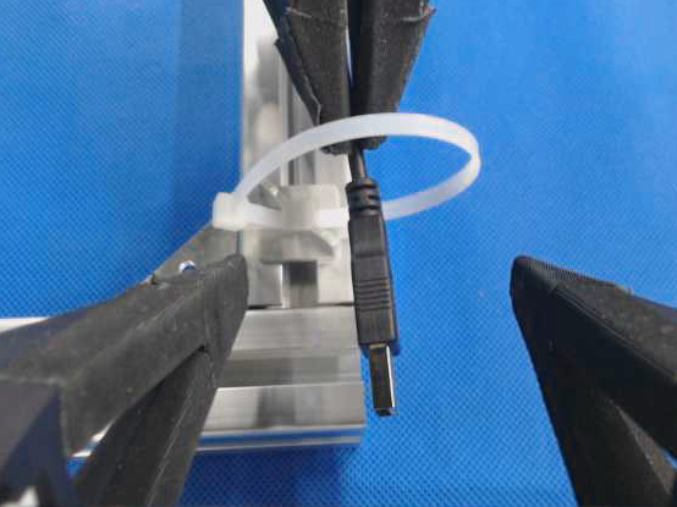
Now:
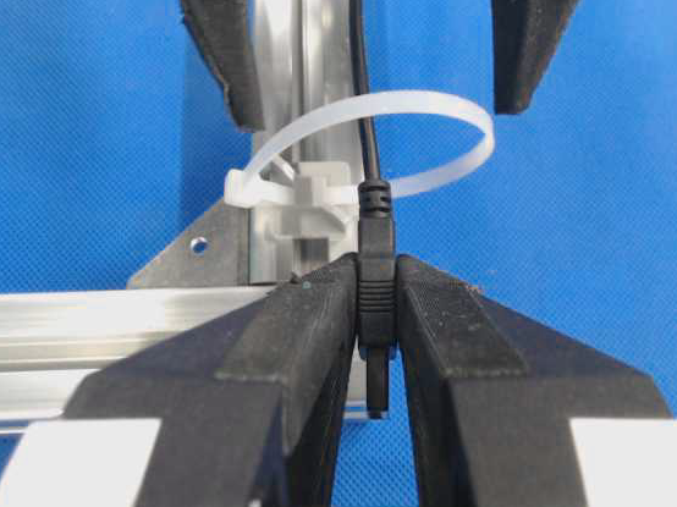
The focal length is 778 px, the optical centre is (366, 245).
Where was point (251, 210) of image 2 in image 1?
[239, 234]
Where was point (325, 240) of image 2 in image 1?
[314, 262]
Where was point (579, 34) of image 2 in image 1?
[566, 58]
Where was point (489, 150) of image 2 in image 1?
[476, 172]
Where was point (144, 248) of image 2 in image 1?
[134, 272]
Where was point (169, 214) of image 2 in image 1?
[158, 239]
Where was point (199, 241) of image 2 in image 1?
[188, 264]
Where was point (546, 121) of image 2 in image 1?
[534, 143]
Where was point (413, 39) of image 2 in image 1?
hidden
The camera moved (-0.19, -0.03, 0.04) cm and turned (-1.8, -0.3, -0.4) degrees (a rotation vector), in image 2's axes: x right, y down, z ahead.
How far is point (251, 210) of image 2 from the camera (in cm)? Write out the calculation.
Same point in image 1: (239, 234)
Lens distortion: small
With the camera's turn undone = (239, 234) rotated by (1.8, 0.3, 0.4) degrees = (243, 209)
Shift in x = 243 - 251 = -8 px, too small to triangulate
Depth by eye ≈ 18.8 cm
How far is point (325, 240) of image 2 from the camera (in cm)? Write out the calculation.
Same point in image 1: (314, 262)
Lens distortion: small
With the camera's turn undone = (314, 262) rotated by (1.8, 0.3, 0.4) degrees = (318, 237)
Shift in x = 318 - 325 = -7 px, too small to triangulate
Depth by eye ≈ 18.8 cm
